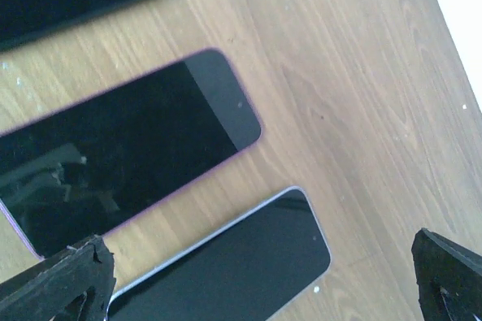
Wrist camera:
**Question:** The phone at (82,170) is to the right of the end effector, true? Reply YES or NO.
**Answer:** NO

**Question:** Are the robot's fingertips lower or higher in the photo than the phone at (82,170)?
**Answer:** lower

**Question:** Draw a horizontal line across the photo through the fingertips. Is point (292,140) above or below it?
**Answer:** above

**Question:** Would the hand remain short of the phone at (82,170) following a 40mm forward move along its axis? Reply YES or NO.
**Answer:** YES

